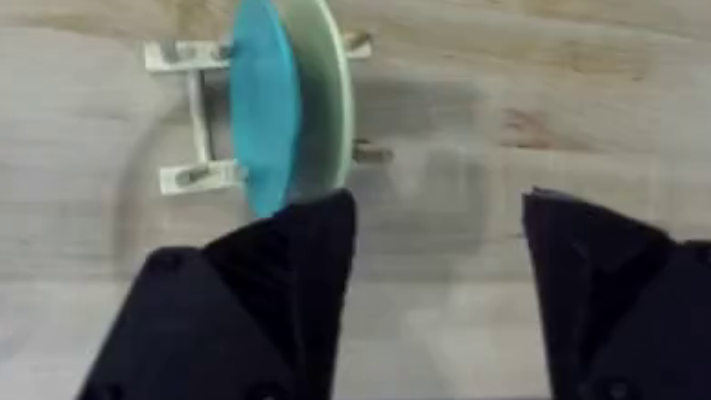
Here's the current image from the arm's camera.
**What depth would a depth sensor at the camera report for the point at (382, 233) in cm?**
42.7 centimeters

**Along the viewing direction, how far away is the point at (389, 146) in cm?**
42.3 centimeters

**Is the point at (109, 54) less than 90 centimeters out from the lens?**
Yes

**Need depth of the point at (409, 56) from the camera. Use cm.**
42.3 centimeters

